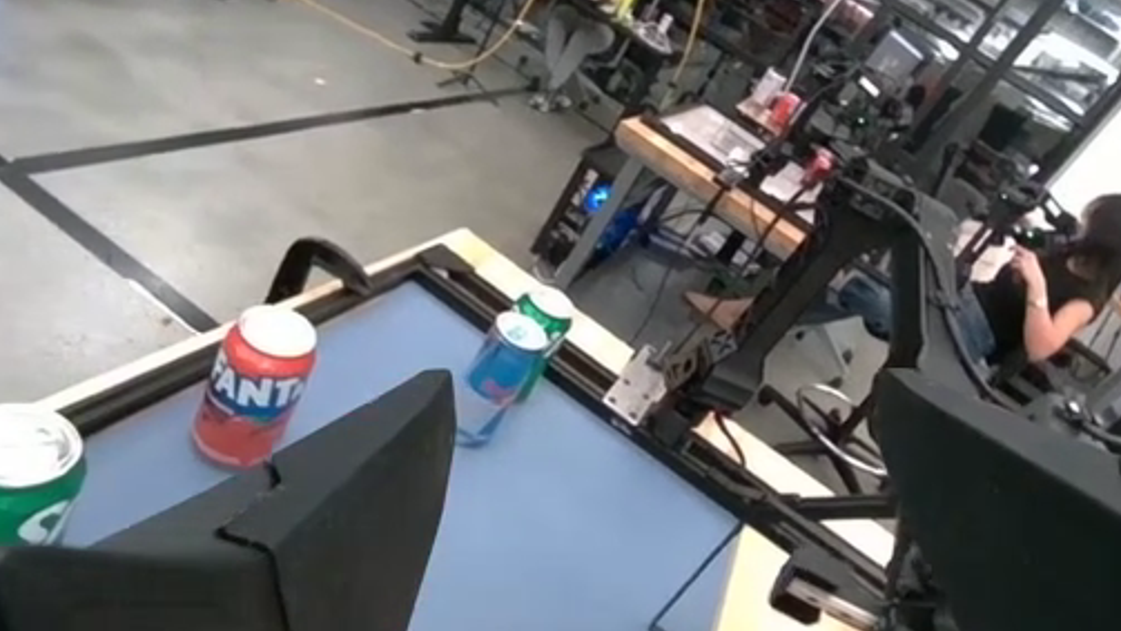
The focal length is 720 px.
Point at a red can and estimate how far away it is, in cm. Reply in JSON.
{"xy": [264, 366], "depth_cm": 49.8}
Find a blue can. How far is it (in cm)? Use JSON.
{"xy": [507, 366], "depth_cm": 66.7}
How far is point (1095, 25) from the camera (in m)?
3.813
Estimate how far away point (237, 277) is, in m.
1.876
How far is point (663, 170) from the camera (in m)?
1.941
